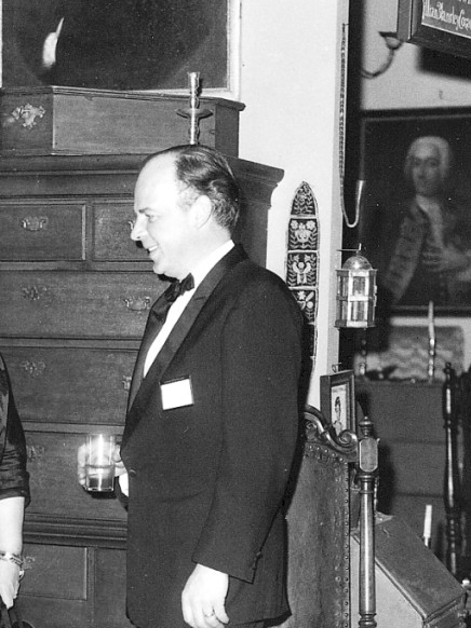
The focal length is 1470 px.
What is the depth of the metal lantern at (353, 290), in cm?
416.8
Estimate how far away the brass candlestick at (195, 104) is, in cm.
386.3
